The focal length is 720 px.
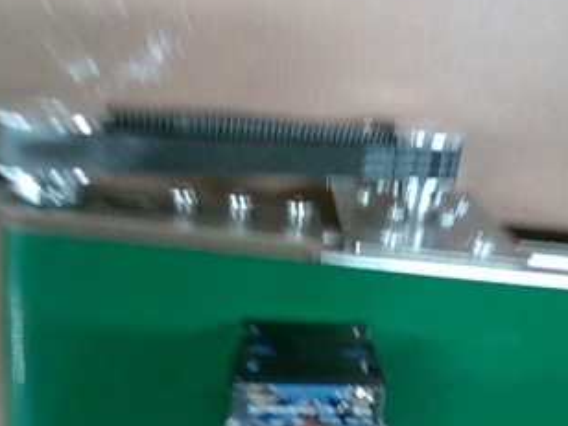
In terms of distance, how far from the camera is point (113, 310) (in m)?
0.184

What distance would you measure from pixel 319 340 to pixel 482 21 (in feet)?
0.390

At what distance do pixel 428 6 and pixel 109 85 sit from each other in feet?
0.342

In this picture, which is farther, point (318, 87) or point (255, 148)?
point (318, 87)

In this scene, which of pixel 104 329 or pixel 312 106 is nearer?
pixel 104 329

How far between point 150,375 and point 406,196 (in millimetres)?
86

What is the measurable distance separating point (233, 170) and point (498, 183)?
10.7cm

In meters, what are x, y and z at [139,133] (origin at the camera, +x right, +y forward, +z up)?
(-0.035, 0.176, 0.019)

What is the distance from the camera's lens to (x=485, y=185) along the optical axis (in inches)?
9.66

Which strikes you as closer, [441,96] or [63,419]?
[63,419]

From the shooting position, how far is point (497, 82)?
0.765ft

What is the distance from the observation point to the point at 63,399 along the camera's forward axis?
193 millimetres

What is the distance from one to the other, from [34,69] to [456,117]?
137mm

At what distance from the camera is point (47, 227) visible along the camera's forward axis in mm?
175

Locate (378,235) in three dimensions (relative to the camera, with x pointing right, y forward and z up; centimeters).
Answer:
(2.6, 19.1, -0.6)

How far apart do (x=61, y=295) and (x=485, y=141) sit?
0.144 metres

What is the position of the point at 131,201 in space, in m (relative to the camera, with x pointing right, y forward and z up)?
(-0.038, 0.182, 0.003)

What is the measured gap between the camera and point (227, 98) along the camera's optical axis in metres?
0.232

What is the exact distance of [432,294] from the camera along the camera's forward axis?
0.182 metres

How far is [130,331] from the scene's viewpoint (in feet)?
0.610

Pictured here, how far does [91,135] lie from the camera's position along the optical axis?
170 mm
